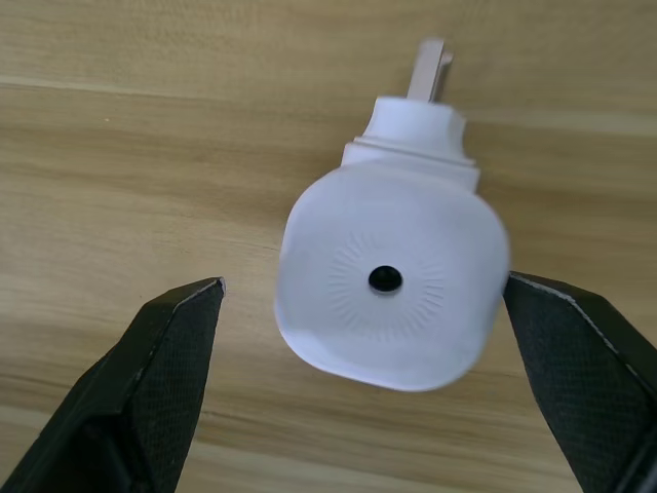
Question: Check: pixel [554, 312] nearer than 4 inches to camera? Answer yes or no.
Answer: Yes

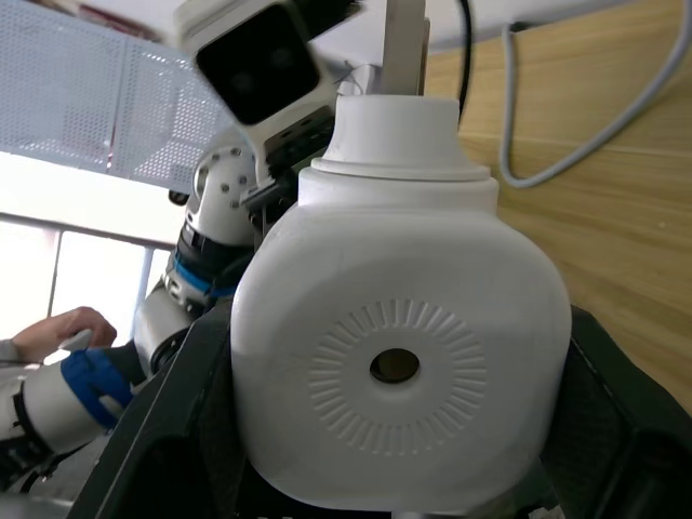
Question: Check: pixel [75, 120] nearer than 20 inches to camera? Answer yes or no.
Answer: No

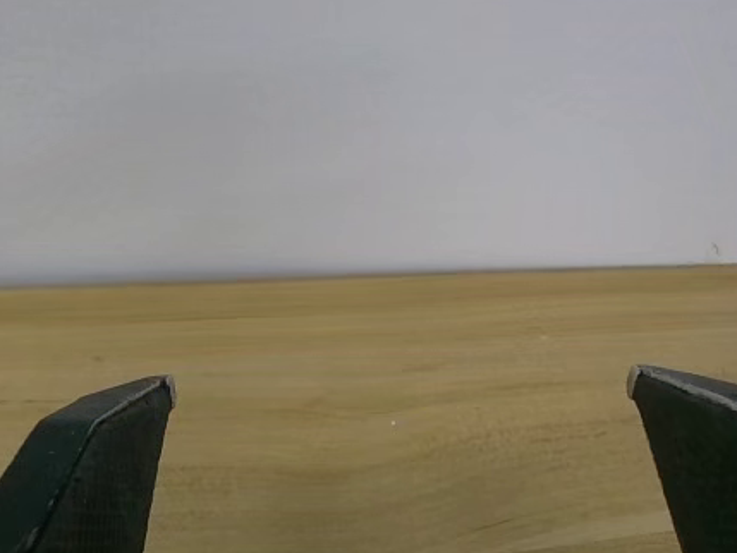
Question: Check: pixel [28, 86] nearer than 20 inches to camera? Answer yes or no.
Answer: Yes

